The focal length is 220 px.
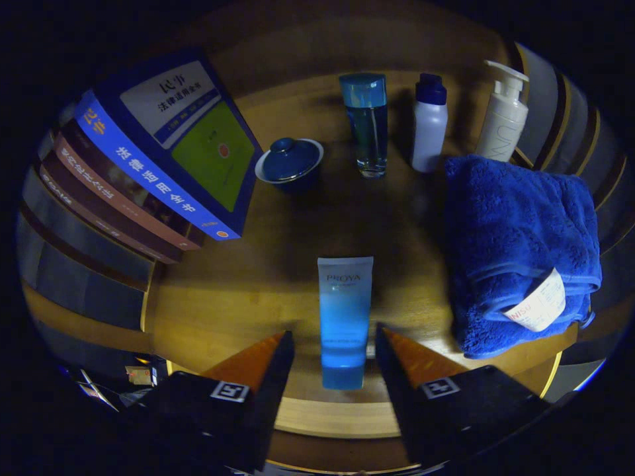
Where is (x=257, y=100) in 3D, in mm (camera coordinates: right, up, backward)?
(-80, 202, -216)

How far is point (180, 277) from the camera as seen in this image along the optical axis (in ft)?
0.779

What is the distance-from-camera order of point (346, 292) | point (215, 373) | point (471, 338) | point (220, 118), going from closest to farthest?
1. point (215, 373)
2. point (471, 338)
3. point (346, 292)
4. point (220, 118)

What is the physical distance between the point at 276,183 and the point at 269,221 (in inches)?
2.18

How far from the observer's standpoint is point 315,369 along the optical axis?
152 millimetres

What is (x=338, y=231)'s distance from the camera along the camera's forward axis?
21.1 centimetres

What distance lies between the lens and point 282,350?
118 millimetres

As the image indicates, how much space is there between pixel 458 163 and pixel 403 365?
0.165 meters

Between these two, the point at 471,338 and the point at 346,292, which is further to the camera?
the point at 346,292

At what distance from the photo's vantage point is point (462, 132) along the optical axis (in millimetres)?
221

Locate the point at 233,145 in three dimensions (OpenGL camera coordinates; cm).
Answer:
(-10.4, 12.9, -22.8)

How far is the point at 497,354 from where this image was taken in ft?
0.293

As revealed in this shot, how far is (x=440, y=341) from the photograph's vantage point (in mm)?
136

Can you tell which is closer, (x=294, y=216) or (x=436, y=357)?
(x=436, y=357)

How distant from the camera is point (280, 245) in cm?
22.2

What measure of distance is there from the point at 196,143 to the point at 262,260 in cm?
15.3

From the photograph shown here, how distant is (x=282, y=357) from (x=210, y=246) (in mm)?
189

